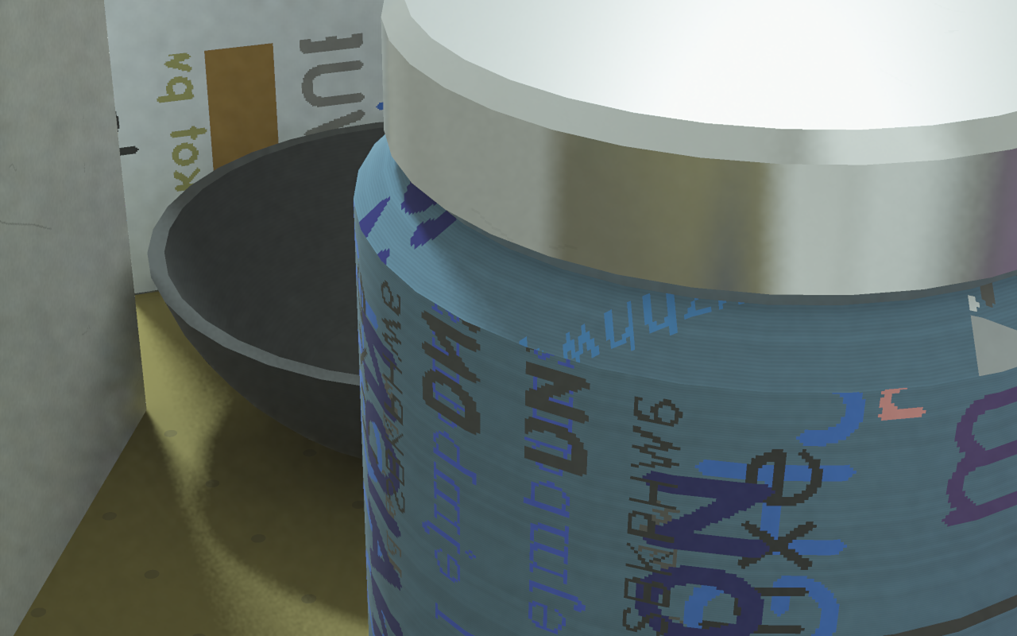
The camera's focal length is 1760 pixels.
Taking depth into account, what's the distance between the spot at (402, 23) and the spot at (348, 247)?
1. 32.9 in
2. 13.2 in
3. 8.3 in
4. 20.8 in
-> 3
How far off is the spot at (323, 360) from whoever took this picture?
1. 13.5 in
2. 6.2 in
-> 1
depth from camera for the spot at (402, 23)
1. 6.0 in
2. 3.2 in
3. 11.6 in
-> 1
